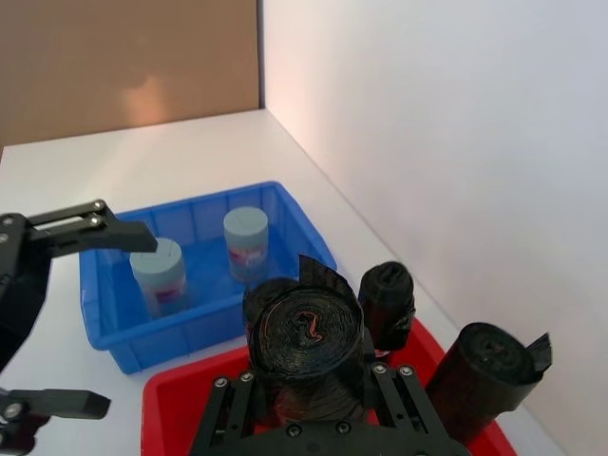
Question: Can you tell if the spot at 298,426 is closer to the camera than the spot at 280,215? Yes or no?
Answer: yes

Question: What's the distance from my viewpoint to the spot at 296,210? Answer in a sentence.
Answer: The spot at 296,210 has a depth from the camera of 45.3 centimeters.

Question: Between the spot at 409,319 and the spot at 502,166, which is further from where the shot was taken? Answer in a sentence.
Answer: Of the spot at 502,166 and the spot at 409,319, the one with the larger depth is the spot at 502,166.

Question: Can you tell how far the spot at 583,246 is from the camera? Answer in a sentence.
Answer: Seen from the camera, the spot at 583,246 lies at a depth of 27.2 centimeters.

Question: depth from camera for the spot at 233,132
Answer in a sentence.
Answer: From the lens, the spot at 233,132 is about 72.1 centimeters away.

